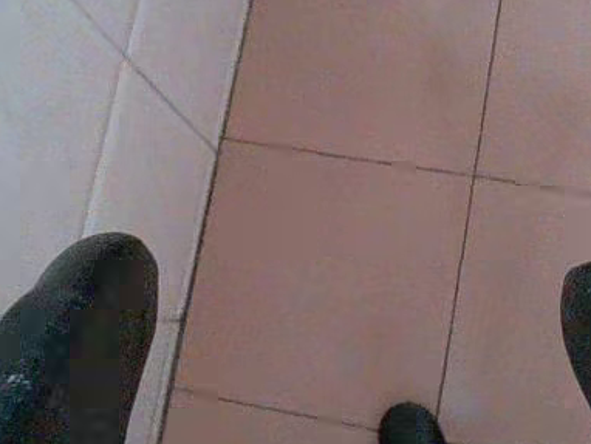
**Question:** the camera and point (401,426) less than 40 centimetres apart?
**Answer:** nope

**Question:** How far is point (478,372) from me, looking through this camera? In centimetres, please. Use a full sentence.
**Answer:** The depth of point (478,372) is 65.8 centimetres.

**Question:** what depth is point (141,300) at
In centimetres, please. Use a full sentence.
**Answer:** The z-distance from the camera to point (141,300) is 9.5 centimetres.

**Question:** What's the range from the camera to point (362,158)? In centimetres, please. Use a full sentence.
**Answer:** From the viewpoint of this photo, point (362,158) is 72.5 centimetres away.

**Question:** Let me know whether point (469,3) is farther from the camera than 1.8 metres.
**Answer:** nope

